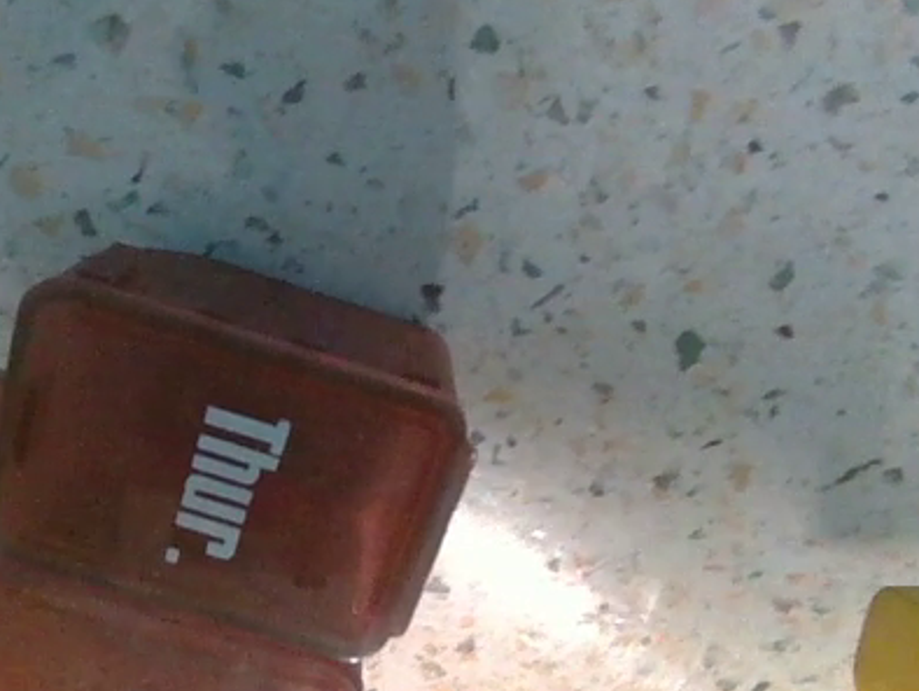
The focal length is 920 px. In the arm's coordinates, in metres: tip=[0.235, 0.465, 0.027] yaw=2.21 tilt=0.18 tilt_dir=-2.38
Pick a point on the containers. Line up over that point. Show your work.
Containers: pixel (222, 475)
Spot straight below the gripper: (401, 636)
Offset right in the picture ≈ -0.015 m
Offset up in the picture ≈ 0.023 m
Picture right, in the arm's axes = (cos(yaw), sin(yaw)) = (cos(2.21), sin(2.21)) = (-0.597, 0.803)
Picture up, in the arm's axes = (-sin(yaw), cos(yaw)) = (-0.803, -0.597)
Move = offset right × picture right + offset up × picture up = -0.015 × (-0.597, 0.803) + 0.023 × (-0.803, -0.597) = (-0.010, -0.026) m
New position = tip + move = (0.235, 0.465) + (-0.010, -0.026) = (0.225, 0.439) m
Distance to move = √((-0.010)² + (-0.026)²) = 0.028 m
Lined up before the move (within 0.02 m)? 0.028 ≥ 0.02, so no
